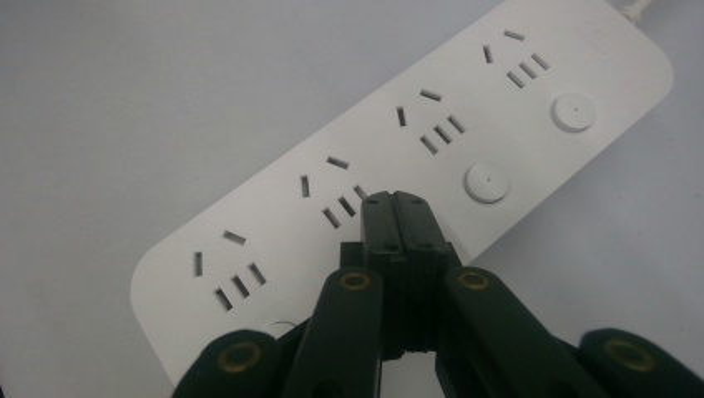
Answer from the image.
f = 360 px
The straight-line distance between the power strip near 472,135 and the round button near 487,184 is 2 centimeters.
